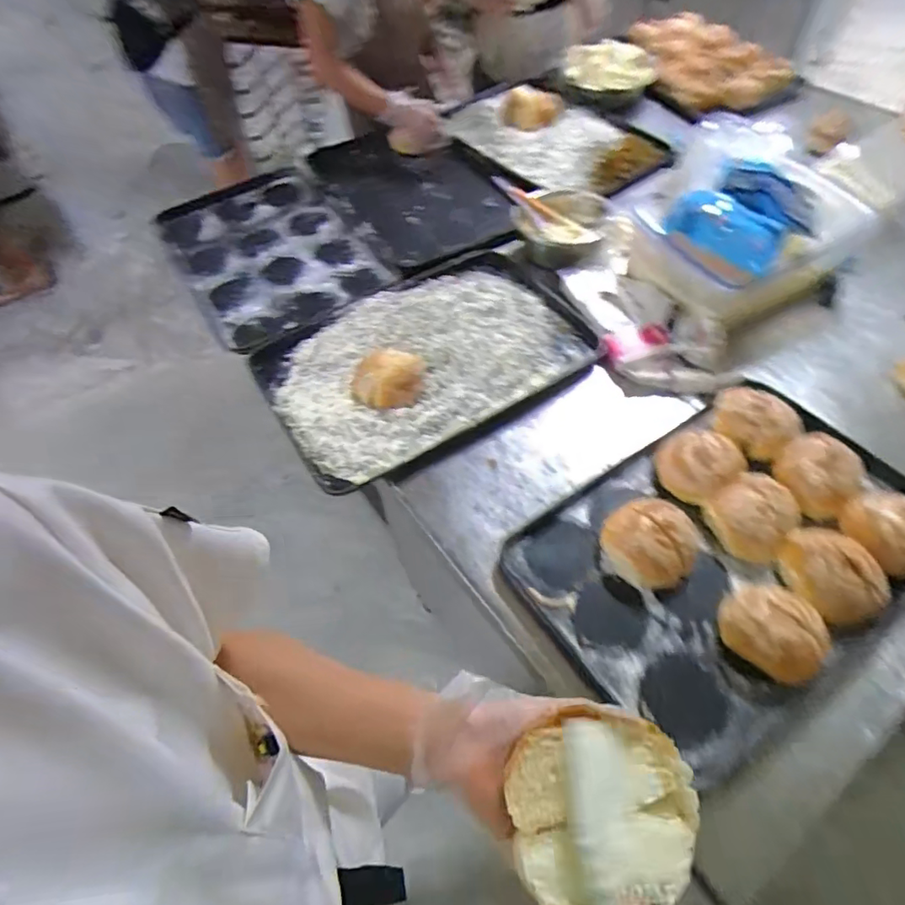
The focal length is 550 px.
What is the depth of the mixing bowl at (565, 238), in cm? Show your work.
Edge pixels: (511, 215), (609, 215)
Actual span ~ 21.2 cm
Apparent span = 609 - 511 = 98 px
Depth = focal length * actual span / apparent span = 550 * 21.2 / 98 = 119.0 cm
